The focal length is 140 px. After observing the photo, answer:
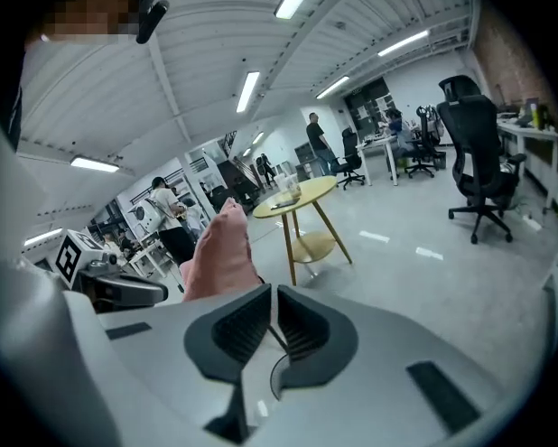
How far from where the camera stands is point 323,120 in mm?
3647

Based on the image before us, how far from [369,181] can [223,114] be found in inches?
144.38

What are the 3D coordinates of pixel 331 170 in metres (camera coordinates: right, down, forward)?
(1.120, -1.126, 2.675)

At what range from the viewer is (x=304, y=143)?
155.67 inches

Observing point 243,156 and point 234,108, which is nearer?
point 234,108

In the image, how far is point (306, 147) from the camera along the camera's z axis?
4004 mm

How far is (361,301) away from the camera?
0.731 metres

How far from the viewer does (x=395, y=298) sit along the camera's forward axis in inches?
24.63

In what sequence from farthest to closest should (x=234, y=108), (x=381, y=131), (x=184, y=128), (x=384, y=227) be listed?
(x=234, y=108)
(x=184, y=128)
(x=381, y=131)
(x=384, y=227)

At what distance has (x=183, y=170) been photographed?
10.304ft

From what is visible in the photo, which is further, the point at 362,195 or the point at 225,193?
the point at 225,193

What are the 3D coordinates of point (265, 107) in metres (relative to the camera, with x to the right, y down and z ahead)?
(-0.364, -3.319, 3.202)

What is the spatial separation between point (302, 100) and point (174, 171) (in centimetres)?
447.4

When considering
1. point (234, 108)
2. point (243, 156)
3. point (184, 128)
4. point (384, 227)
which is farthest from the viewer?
point (243, 156)

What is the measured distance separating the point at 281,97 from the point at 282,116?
91.2 centimetres

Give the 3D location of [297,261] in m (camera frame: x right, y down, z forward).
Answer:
(0.131, 0.268, 0.940)

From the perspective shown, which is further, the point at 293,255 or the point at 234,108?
the point at 234,108

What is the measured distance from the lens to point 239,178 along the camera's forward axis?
11.308 feet

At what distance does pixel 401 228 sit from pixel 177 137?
4558 mm

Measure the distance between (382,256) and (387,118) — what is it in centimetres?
230.6

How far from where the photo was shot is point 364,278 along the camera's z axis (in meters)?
0.857

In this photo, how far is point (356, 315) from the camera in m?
0.062

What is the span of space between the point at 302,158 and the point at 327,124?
143.0cm
